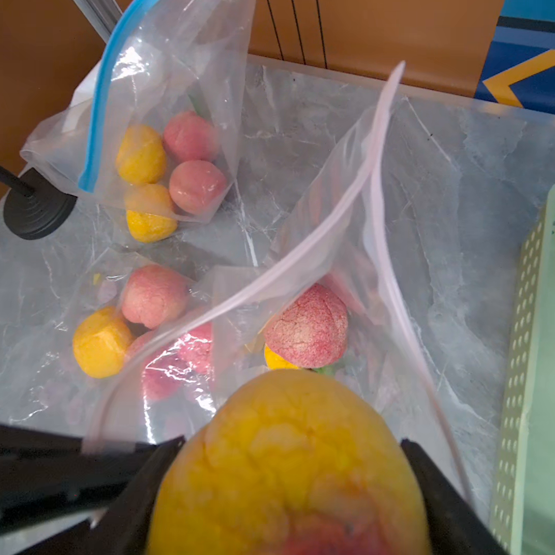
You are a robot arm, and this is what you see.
Q: If an ultrasonic sensor beside the lens pinged both, which echo would return last: the yellow-orange peach near x=289, y=488 or the pink-red fruit near x=308, y=326?
A: The pink-red fruit.
Q: A laser rangefinder at the camera fires one pulse that strikes both the yellow-orange peach near x=289, y=488 and the pink-red fruit near x=308, y=326. Does the reflection off the yellow-orange peach near x=289, y=488 come back earlier?
A: Yes.
